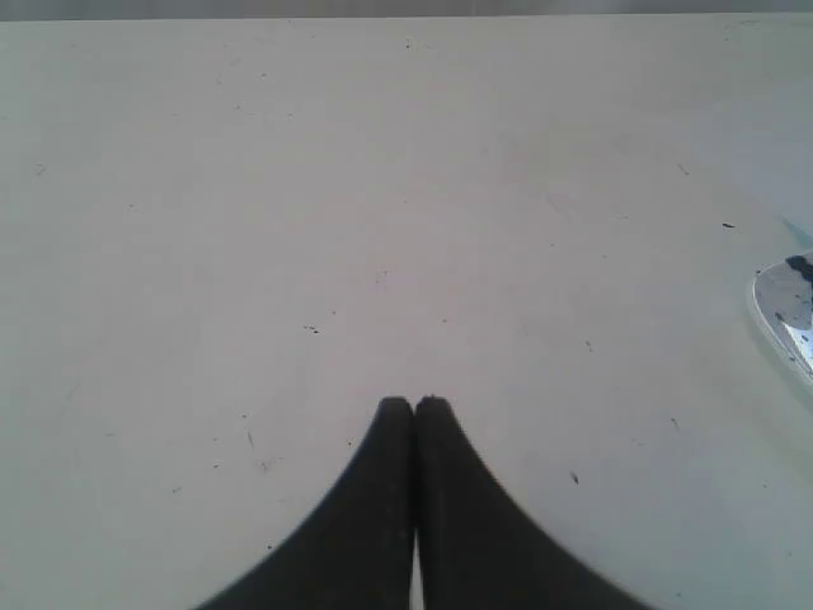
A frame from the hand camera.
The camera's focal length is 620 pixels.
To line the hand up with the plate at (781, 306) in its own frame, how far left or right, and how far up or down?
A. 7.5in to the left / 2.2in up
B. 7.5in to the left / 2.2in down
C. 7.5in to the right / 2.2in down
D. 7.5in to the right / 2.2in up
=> C
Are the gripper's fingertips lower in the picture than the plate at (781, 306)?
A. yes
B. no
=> A
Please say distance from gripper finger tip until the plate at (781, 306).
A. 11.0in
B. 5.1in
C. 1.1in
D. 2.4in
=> A
